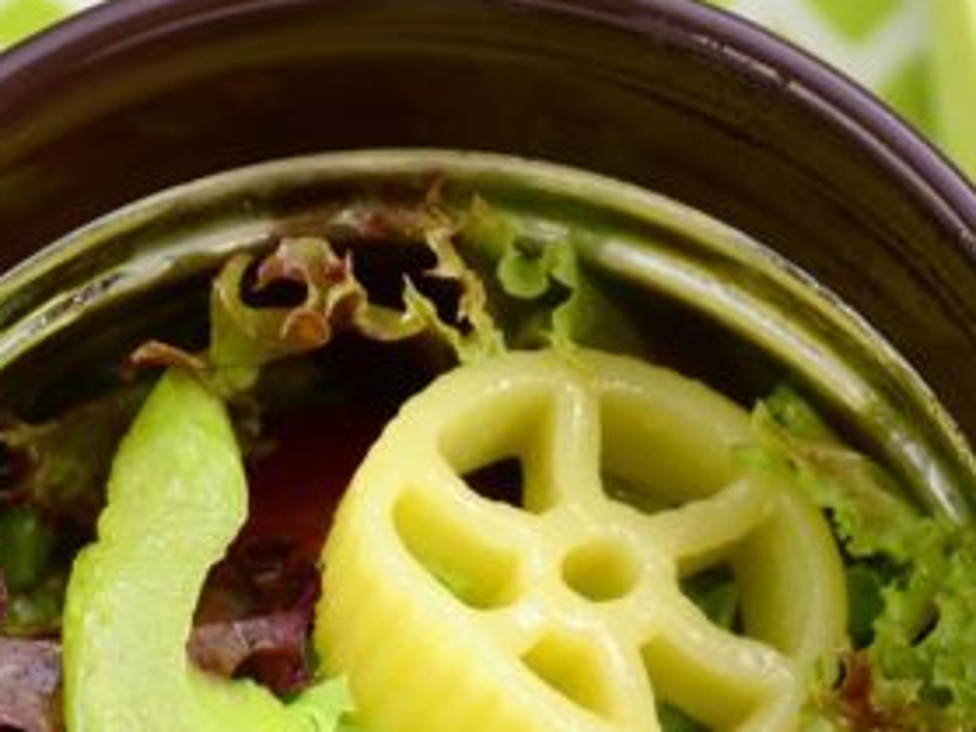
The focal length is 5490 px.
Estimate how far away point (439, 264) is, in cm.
29.2
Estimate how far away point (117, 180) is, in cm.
28.6
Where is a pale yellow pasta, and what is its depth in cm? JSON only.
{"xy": [575, 583], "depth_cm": 29.1}
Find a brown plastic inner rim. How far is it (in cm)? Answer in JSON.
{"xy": [386, 96], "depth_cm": 28.6}
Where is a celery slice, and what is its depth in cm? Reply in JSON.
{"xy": [141, 677], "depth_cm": 27.7}
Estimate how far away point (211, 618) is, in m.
0.285
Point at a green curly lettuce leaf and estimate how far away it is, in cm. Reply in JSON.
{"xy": [900, 600], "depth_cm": 28.7}
